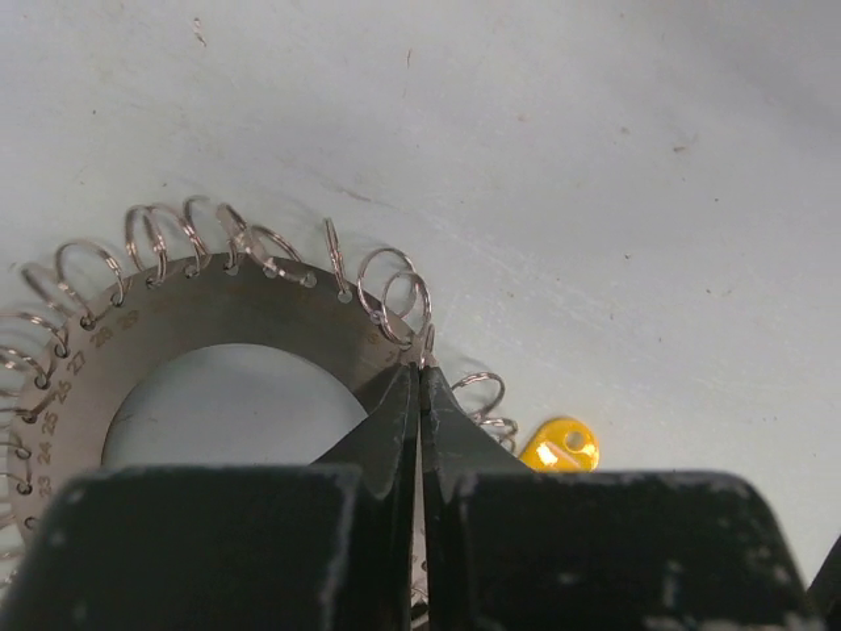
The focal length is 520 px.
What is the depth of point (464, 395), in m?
0.17
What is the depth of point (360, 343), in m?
0.16
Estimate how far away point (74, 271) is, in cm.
15.2
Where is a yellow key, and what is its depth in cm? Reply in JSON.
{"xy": [565, 446], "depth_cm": 17.5}
